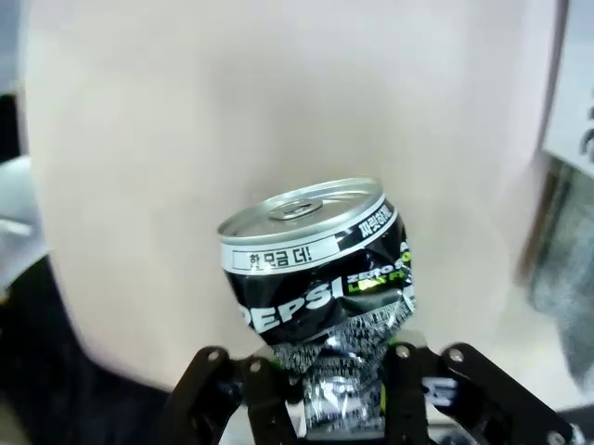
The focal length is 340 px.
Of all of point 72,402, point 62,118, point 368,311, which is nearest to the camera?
point 368,311

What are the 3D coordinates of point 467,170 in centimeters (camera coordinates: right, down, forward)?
(8.4, -2.9, 15.2)

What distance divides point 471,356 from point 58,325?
0.36 meters

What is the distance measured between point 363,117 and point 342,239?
2.84 inches

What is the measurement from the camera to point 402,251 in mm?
110

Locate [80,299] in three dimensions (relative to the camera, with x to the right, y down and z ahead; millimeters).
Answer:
(-171, 57, 222)

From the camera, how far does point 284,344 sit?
0.11 metres

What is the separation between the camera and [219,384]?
0.330 ft

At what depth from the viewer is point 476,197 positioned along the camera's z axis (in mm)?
158

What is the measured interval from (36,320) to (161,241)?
23.3 centimetres

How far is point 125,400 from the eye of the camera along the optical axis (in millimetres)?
237

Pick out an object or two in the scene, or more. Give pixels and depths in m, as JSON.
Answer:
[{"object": "crushed black can", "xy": [315, 269], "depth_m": 0.100}]

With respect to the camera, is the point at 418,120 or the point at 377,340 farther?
the point at 418,120

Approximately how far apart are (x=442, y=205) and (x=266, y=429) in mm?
134

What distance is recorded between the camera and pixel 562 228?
13.2 centimetres

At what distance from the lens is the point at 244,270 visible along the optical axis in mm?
105

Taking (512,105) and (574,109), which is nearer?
(574,109)

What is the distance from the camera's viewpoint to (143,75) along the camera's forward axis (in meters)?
0.14
